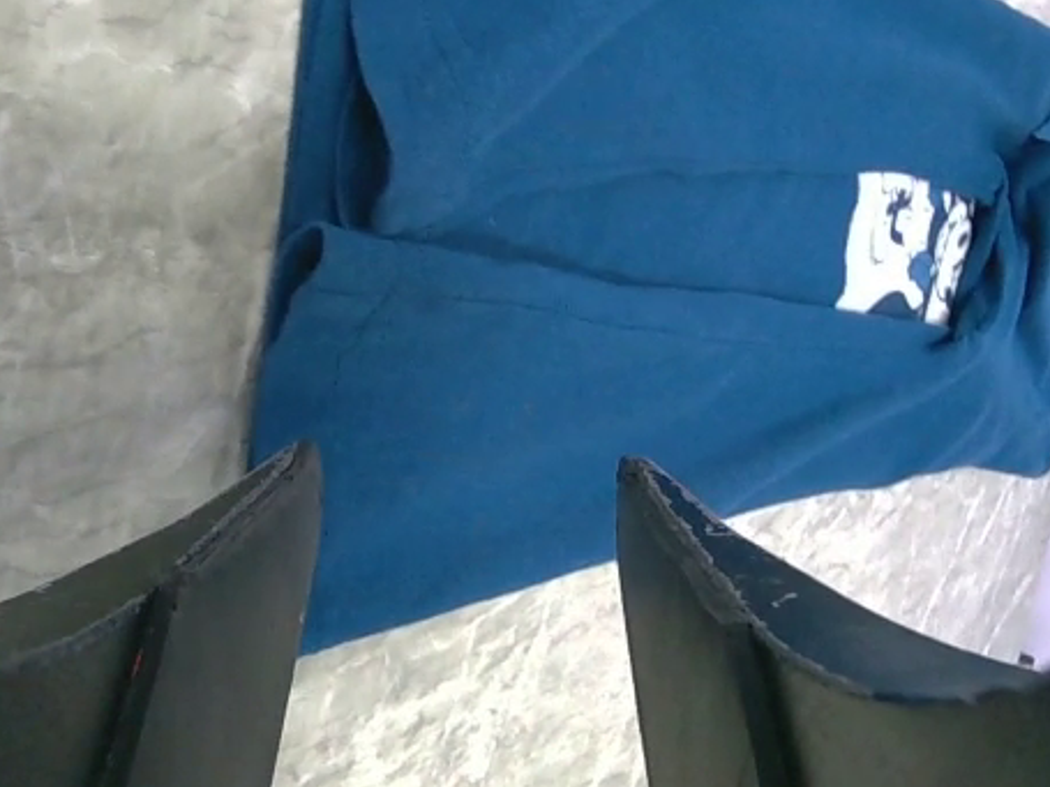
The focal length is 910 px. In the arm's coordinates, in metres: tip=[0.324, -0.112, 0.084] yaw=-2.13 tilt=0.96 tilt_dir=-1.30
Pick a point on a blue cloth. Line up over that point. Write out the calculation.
Blue cloth: at (631, 105)
Where the gripper would land: (261, 393)
Gap right in the image: about 0.116 m
Gap up in the image: about 0.064 m
Image right, in the arm's axes = (cos(yaw), sin(yaw)) = (cos(-2.13), sin(-2.13)) = (-0.531, -0.848)
Image up, in the arm's axes = (-sin(yaw), cos(yaw)) = (0.848, -0.531)
Move = gap right * image right + gap up * image up = 0.116 * (-0.531, -0.848) + 0.064 * (0.848, -0.531) = (-0.007, -0.132) m
Goal = tip + move = (0.324, -0.112) + (-0.007, -0.132) = (0.317, -0.244) m
Distance to move = sqrt((-0.007)^2 + (-0.132)^2) = 0.132 m
Lined up before moving (within 0.02 m)? 0.132 >= 0.02, so no
